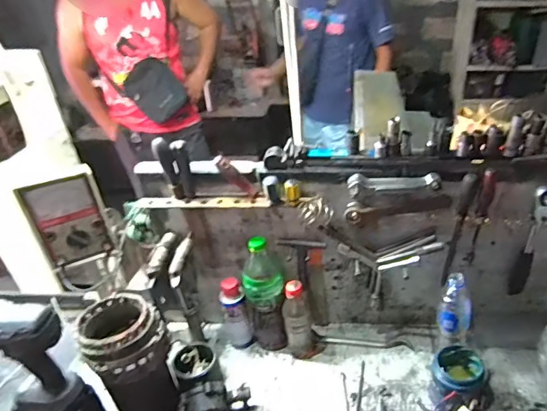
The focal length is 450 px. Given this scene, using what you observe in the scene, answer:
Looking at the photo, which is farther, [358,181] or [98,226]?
[98,226]

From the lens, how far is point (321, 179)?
814 mm

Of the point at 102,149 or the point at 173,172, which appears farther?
the point at 102,149

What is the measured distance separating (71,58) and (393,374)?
2.002 meters

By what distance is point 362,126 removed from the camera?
104.6 cm

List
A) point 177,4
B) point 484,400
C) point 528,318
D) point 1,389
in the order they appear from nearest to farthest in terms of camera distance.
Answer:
point 484,400 < point 528,318 < point 1,389 < point 177,4

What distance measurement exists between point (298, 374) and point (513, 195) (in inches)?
21.38

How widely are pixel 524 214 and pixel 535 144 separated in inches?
5.11

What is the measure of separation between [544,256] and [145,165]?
81.2cm

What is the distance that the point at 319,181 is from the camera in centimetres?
81.4

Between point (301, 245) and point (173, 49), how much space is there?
5.136 ft

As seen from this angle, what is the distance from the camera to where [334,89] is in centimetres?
233.5

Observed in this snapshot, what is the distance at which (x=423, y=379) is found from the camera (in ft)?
2.747

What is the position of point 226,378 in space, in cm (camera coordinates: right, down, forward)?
(-9.5, 36.5, 91.2)

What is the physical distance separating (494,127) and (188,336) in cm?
77.1

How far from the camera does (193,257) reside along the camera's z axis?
90.0 centimetres

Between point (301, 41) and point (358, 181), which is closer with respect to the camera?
point (358, 181)

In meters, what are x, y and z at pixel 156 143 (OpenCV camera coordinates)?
(-0.186, -0.095, 0.791)

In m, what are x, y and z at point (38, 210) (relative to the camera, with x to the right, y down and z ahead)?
(-0.398, 0.016, 0.840)

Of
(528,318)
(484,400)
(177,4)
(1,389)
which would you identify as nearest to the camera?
(484,400)

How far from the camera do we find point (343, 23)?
2.150 metres

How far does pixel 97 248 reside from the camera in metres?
0.906

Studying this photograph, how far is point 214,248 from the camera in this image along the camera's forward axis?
916 millimetres
